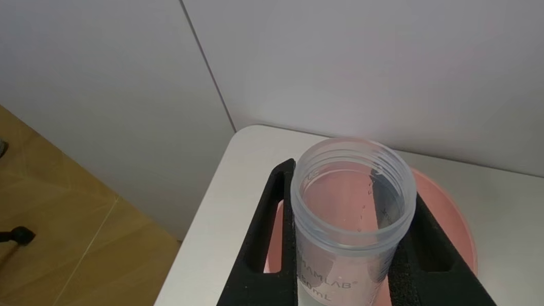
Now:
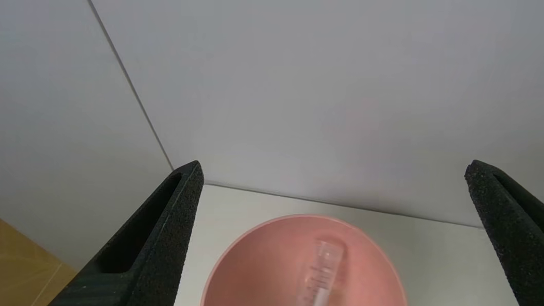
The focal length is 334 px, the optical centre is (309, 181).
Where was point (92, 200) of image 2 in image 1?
[146, 139]
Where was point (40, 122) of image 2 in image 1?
[96, 58]
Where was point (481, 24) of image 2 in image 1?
out of view
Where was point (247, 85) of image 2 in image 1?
[310, 12]
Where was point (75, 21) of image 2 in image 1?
out of view
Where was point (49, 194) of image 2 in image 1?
[106, 132]
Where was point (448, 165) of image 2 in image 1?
[532, 108]
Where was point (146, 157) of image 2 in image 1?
[198, 95]
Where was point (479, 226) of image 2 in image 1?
out of view
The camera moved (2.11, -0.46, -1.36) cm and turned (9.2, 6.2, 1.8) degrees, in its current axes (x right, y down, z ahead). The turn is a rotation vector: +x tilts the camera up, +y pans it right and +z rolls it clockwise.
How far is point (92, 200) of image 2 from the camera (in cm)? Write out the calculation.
Same point in image 1: (146, 139)
Lens distortion: small
Without the rotation = (146, 139) rotated by (-9.2, -6.2, -1.8) degrees = (99, 198)
Shift in x = 99 - 92 = 7 px, too small to triangulate
Estimated depth ≈ 48.9 cm
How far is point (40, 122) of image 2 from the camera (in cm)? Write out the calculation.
Same point in image 1: (96, 58)
Lens distortion: small
Without the rotation = (96, 58) rotated by (-9.2, -6.2, -1.8) degrees = (49, 116)
Shift in x = 49 - 40 = 9 px, too small to triangulate
Estimated depth ≈ 35.7 cm
